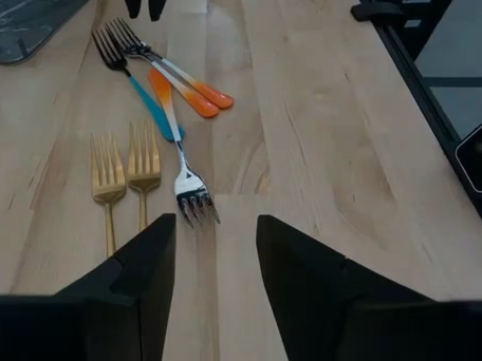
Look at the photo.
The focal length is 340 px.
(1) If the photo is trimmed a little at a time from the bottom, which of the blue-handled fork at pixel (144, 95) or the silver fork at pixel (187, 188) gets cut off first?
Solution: the silver fork
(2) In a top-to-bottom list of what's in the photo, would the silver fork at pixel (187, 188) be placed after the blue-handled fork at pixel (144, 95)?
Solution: yes
